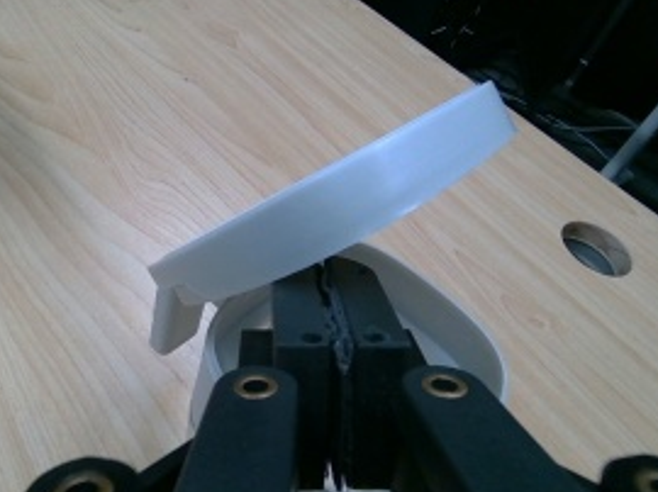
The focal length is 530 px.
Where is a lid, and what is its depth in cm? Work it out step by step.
Pixel: (320, 215)
Edge pixels: (303, 181), (342, 249)
Apparent size = sqrt((342 - 303)^2 + (249 - 181)^2) = 78 px
Real size: about 1.2 cm
Depth = focal length * real size / apparent size = 530 * 1.2 / 78 = 8.2 cm
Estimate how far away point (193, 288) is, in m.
0.104
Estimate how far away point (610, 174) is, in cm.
154.0
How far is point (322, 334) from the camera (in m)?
0.081
